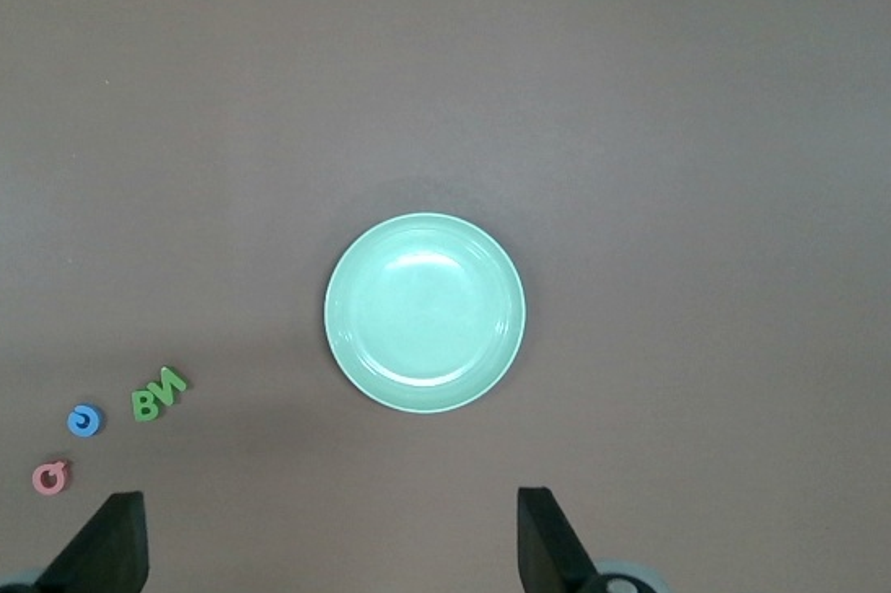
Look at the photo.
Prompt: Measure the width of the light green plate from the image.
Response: 7.8 inches

